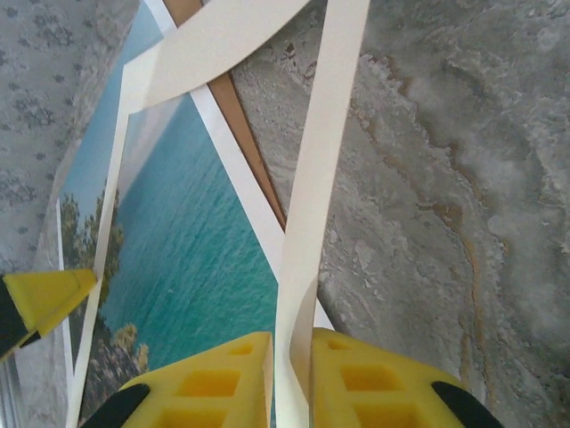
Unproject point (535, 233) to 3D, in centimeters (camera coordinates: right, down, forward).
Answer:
(7.0, 0.5, 9.6)

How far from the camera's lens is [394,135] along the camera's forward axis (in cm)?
13.0

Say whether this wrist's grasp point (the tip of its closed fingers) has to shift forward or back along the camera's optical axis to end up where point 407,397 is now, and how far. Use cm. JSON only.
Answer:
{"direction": "back", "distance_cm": 3.4}

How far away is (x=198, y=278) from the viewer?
0.654 ft

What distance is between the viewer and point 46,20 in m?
0.465

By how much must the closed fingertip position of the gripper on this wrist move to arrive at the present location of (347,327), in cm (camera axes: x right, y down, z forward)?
(2.2, 0.7, 3.8)

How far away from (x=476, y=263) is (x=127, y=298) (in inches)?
9.41

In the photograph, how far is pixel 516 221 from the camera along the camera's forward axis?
0.099 metres

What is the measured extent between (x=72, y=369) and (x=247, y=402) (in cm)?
34.1

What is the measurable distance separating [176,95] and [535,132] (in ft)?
0.729

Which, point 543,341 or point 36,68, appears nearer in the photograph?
point 543,341

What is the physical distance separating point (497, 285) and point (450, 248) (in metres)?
0.017

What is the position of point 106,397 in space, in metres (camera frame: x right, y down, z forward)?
(-0.136, 0.139, 0.261)

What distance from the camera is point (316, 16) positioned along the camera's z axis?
0.168 metres

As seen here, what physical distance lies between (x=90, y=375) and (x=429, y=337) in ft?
0.949

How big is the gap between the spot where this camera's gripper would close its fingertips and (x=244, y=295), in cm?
8.0

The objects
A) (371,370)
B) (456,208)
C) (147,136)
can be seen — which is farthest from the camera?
(147,136)

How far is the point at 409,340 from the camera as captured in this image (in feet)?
0.379

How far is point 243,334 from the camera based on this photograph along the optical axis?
167 millimetres

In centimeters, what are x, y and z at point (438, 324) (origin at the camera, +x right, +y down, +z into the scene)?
(4.8, 3.5, 11.0)

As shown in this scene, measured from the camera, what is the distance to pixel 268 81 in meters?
0.186

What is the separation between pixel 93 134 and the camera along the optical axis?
1.225 feet

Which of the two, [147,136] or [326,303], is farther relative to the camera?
[147,136]

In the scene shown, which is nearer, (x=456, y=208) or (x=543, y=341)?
(x=543, y=341)

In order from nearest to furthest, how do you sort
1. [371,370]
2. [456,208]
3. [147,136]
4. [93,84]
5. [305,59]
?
[371,370] < [456,208] < [305,59] < [147,136] < [93,84]

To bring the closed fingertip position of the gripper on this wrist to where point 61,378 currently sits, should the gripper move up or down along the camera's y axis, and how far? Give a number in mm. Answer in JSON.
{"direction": "down", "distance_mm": 126}

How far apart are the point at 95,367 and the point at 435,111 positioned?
1.013 ft
